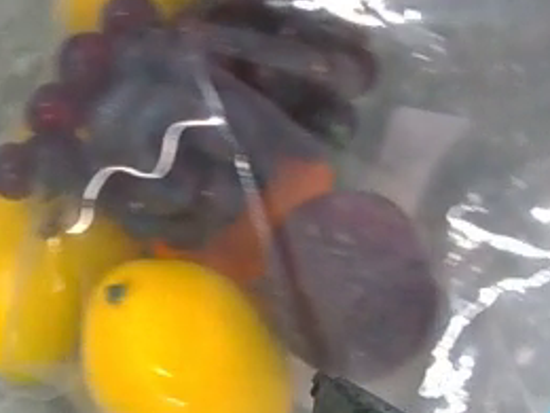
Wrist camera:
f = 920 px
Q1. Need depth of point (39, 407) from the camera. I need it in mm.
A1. 372 millimeters.

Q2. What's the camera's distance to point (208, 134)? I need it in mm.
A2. 282 millimeters.

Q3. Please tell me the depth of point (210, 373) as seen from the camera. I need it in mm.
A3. 281 millimeters.

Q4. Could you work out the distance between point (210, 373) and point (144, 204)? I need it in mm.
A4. 57 millimeters.

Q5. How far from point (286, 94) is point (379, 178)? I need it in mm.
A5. 40 millimeters.

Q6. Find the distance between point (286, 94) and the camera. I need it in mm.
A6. 291 millimeters.

